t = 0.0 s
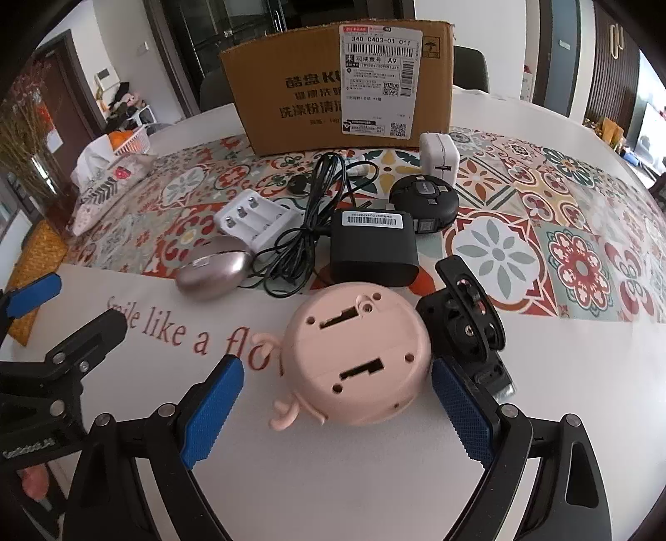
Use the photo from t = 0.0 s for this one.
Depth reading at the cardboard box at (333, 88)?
0.198m.
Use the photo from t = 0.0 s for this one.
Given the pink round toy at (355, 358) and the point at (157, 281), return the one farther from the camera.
The point at (157, 281).
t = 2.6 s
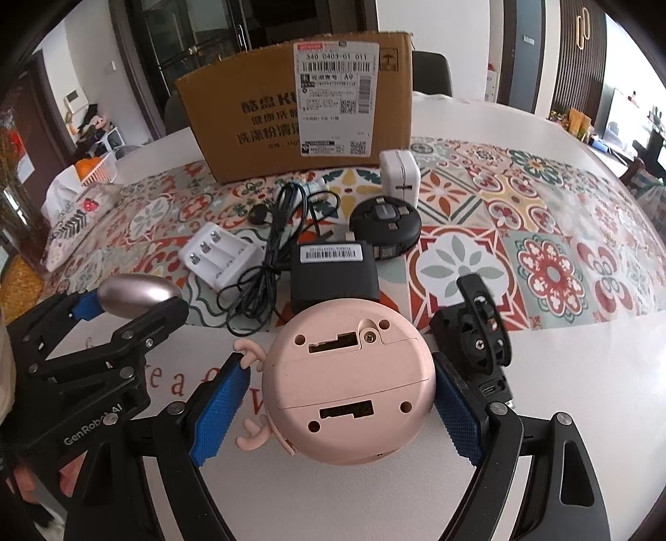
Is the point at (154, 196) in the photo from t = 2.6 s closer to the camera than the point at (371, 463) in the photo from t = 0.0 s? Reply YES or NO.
NO.
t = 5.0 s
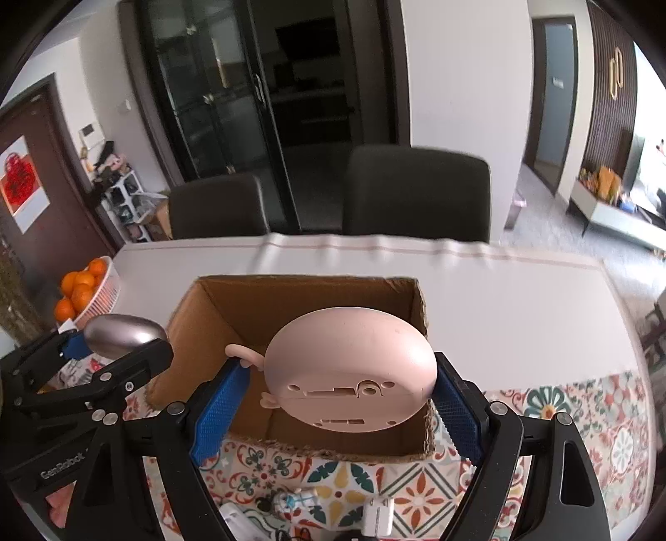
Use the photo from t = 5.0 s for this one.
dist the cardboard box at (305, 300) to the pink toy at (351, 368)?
0.167m.
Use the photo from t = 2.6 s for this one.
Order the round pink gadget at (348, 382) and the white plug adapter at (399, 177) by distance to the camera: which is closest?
The round pink gadget.
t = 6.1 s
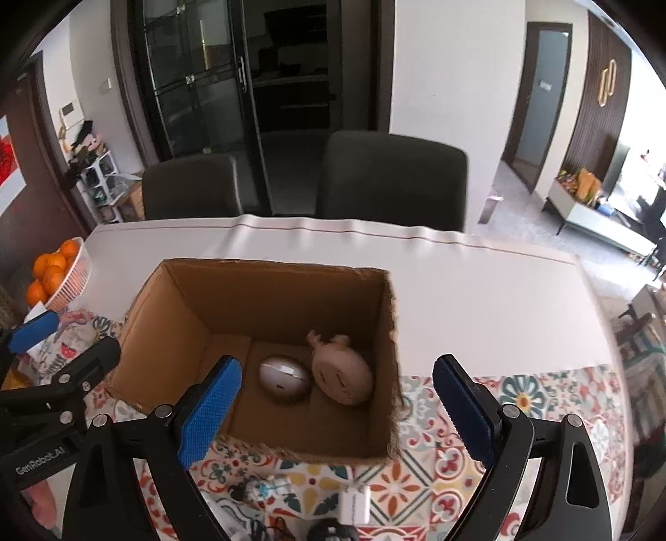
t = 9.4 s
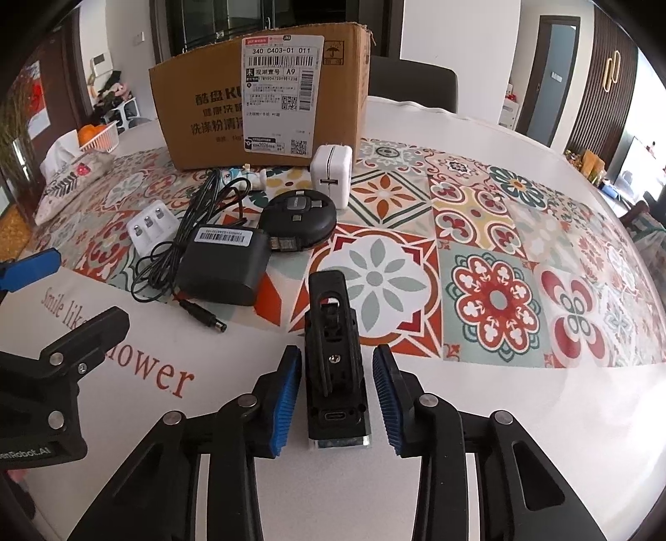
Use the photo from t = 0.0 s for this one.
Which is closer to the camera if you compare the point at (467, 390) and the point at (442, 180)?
The point at (467, 390).
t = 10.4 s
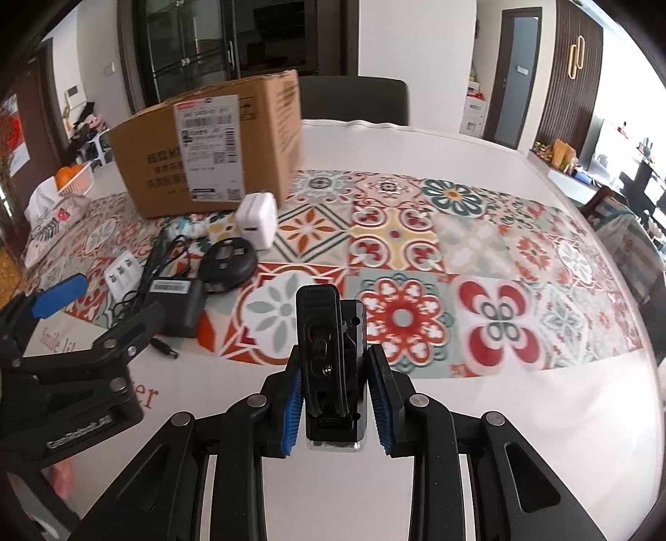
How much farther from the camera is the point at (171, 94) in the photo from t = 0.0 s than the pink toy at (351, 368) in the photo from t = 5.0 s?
1.068m.
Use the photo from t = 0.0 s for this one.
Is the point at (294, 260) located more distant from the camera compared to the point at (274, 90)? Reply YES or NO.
NO.
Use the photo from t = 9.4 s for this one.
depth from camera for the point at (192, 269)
0.132m.
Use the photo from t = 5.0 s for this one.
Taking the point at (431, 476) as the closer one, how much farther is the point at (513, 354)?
0.079m.
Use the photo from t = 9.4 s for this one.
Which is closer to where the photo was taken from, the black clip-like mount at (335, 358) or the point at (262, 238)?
The black clip-like mount at (335, 358).
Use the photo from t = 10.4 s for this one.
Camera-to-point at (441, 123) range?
1.157m.
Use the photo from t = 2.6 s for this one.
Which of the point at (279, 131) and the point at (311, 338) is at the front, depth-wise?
The point at (311, 338).
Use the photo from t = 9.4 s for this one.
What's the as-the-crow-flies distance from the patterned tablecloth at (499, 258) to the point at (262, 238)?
0.183m.
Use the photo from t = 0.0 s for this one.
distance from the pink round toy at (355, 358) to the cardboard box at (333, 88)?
0.245m.
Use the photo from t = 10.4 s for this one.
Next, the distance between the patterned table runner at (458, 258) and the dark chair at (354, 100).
0.658m.
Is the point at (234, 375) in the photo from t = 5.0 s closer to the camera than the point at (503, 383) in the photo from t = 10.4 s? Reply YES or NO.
YES.
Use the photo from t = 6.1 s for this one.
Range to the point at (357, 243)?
0.453m.
